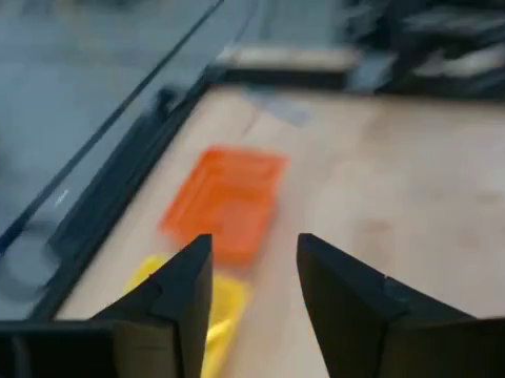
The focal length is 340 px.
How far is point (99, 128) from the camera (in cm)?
224.3
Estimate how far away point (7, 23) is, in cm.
396.3
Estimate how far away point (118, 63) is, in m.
2.880
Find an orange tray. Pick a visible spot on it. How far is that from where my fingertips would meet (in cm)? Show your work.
Where the fingertips would meet: pixel (258, 251), depth ≈ 11.0 cm
Orange tray: pixel (225, 200), depth ≈ 47.3 cm
Ahead = object depth - fingertip depth = 47.3 - 11.0 = 36.3 cm
Right of the fingertips ≈ -1.2 cm
Down from the fingertips ≈ -0.8 cm
Straight-line distance = sqrt(ahead^2 + right^2 + down^2) = sqrt(36.3^2 + (-1.2)^2 + (-0.8)^2) = 36.3 cm
